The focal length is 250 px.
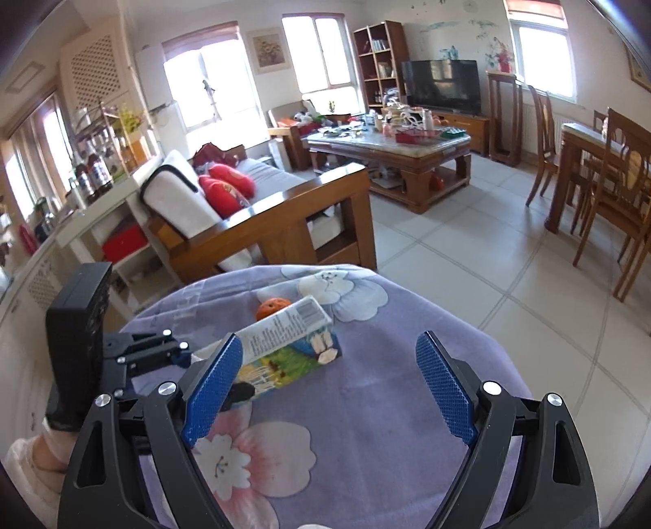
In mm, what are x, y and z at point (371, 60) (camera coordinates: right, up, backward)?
(701, 3348, -2873)

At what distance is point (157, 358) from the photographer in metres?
0.174

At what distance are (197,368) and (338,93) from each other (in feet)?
13.984

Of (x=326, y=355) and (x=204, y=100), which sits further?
(x=204, y=100)

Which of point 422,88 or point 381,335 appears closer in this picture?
point 381,335

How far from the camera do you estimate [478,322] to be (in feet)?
3.124

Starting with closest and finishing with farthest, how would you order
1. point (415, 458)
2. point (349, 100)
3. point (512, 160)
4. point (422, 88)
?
point (415, 458)
point (512, 160)
point (422, 88)
point (349, 100)

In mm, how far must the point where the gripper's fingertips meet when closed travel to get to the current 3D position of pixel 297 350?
68

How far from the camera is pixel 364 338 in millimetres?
221

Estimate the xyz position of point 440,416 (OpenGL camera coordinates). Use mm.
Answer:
(83, -106, -150)

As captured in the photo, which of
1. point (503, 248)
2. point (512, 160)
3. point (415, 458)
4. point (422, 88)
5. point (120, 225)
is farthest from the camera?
point (422, 88)

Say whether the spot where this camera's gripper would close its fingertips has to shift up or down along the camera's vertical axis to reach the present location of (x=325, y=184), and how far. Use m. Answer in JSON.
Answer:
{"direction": "up", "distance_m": 0.368}

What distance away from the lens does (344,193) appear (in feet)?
3.201

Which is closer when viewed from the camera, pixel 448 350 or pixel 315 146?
pixel 448 350

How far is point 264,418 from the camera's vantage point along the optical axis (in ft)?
0.592

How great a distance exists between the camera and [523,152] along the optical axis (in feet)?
6.787

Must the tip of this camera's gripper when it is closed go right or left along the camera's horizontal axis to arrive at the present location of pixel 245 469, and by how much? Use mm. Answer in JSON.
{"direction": "left", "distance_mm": 65}

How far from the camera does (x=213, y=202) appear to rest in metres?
0.931

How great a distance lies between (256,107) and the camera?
2.734m

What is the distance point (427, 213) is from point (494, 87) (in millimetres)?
2043

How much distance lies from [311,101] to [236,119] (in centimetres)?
105.9

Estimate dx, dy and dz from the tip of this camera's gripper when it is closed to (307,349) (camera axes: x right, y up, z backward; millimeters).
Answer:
(-17, -24, -64)

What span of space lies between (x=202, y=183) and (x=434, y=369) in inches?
48.35

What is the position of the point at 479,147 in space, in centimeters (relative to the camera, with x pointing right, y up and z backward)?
(180.4, 148.5, -232.1)

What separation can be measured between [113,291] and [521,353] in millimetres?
1796

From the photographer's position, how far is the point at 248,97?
2593mm

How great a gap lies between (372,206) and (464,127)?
1870 mm
